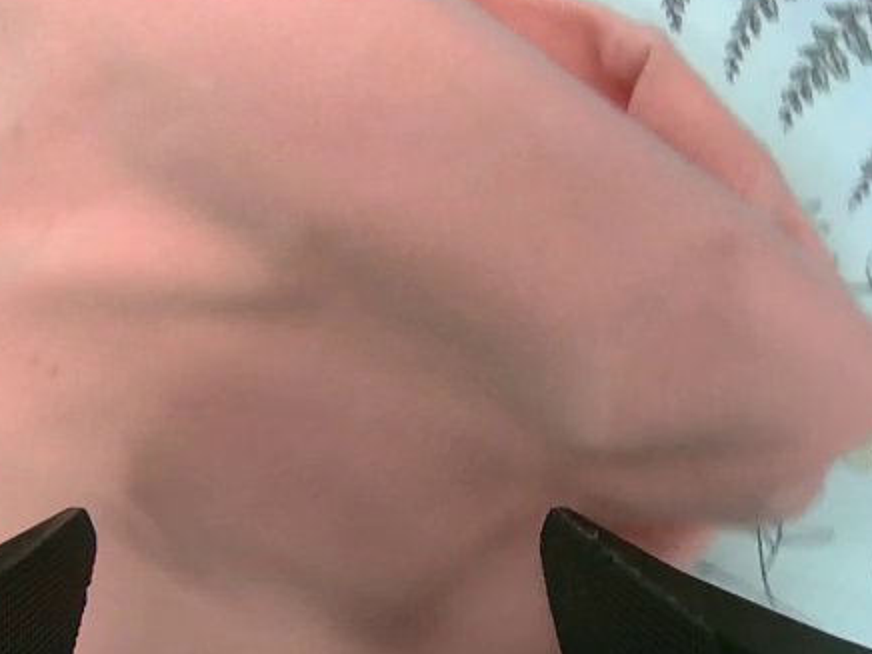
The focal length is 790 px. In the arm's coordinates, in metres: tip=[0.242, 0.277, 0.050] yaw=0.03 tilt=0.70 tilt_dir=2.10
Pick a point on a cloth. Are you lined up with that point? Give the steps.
Cloth: at (613, 57)
Going straight down, the gripper lands at: (330, 513)
Gap right in the image: about 0.045 m
Gap up in the image: about 0.084 m
Image right, in the arm's axes = (cos(yaw), sin(yaw)) = (cos(0.03), sin(0.03)) = (1.000, 0.030)
Image up, in the arm's axes = (-sin(yaw), cos(yaw)) = (-0.030, 1.000)
Move = gap right * image right + gap up * image up = 0.045 * (1.000, 0.030) + 0.084 * (-0.030, 1.000) = (0.042, 0.085) m
Goal = tip + move = (0.242, 0.277) + (0.042, 0.085) = (0.284, 0.362) m
Length of the move = sqrt(0.042^2 + 0.085^2) = 0.095 m
Lined up (within 0.02 m)? 0.095 >= 0.02, so no
